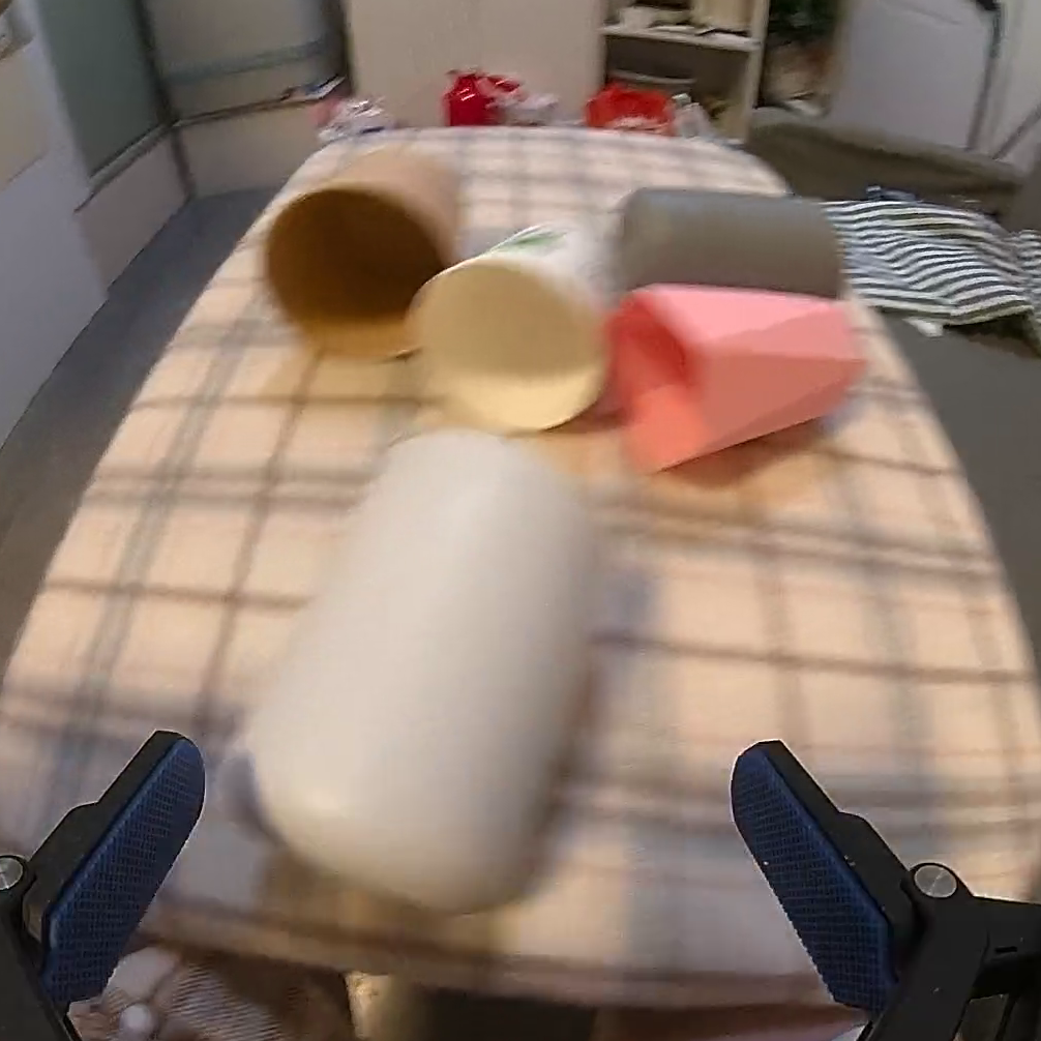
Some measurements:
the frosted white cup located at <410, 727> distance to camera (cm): 11.9
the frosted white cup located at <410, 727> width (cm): 6.7
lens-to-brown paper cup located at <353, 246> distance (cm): 30.6
